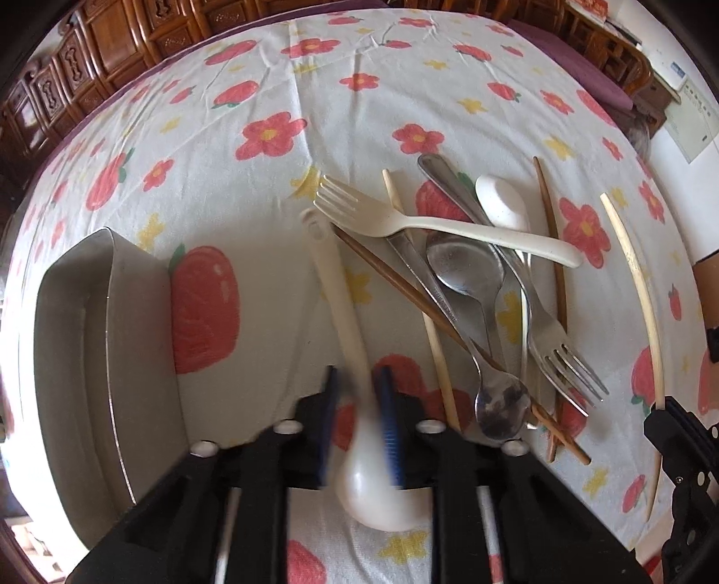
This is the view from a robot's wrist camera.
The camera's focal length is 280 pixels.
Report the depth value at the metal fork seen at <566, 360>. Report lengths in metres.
0.117 m
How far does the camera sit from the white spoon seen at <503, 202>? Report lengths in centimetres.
13.1 cm
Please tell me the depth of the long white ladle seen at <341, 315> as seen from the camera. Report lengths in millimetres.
135 mm
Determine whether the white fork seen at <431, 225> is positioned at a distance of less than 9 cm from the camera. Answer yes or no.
no
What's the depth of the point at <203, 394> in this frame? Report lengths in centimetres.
13.0 cm
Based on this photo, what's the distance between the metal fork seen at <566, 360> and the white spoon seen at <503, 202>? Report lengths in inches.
3.7 in
